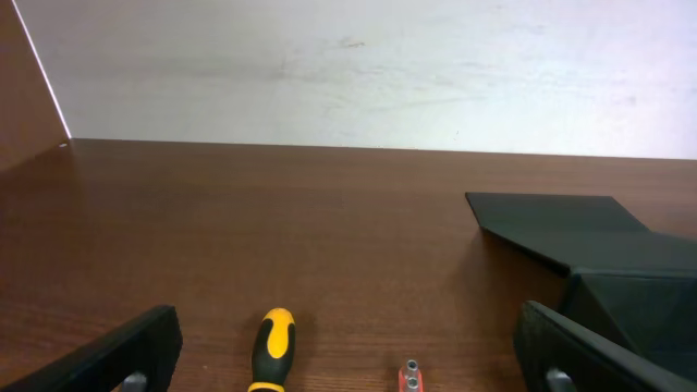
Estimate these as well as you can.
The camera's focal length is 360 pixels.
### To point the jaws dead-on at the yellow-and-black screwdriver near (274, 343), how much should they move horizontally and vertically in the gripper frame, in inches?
It's 2.1 in to the left and 5.1 in down in the gripper's frame.

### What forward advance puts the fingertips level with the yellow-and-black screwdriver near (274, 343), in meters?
About 0.107 m.

